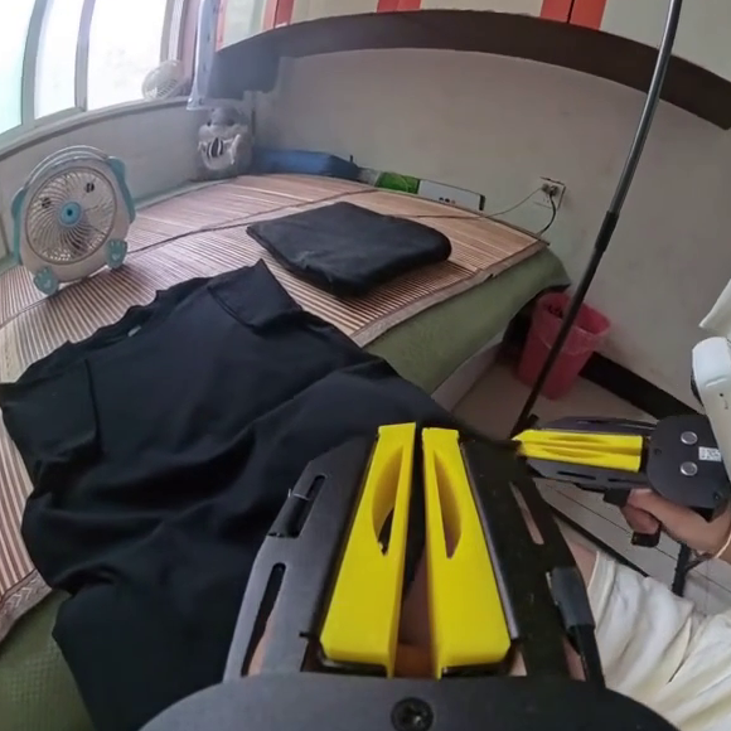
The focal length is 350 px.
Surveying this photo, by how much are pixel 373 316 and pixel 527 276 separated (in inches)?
25.70

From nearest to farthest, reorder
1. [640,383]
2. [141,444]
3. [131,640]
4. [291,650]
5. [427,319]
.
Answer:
[291,650], [131,640], [141,444], [427,319], [640,383]

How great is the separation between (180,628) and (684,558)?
148.9cm

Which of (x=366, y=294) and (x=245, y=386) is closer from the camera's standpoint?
(x=245, y=386)

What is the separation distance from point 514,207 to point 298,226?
109.8cm

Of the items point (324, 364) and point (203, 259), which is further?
point (203, 259)

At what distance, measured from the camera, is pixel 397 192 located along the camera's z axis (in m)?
1.58

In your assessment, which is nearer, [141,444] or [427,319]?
[141,444]

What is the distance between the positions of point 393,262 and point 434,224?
1.682 ft

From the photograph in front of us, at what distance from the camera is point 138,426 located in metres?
0.42

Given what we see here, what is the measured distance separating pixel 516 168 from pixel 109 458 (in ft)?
5.68

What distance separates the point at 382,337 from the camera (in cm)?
62.7

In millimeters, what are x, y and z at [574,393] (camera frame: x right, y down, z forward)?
(977, 97, 1495)

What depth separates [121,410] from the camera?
1.454 feet

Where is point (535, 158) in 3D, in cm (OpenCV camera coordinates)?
(68.3, -94.6, 134.0)

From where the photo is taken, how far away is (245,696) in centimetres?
4.0

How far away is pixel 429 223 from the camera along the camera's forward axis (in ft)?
3.83

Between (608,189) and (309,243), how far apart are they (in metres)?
1.26

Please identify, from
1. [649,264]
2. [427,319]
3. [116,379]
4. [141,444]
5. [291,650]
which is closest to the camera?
[291,650]

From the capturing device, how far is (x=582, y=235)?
1354mm

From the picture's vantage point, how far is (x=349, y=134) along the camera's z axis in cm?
181.6

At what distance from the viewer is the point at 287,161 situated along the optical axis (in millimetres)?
1864

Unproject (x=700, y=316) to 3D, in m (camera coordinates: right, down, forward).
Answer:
(1.425, -0.312, 1.129)
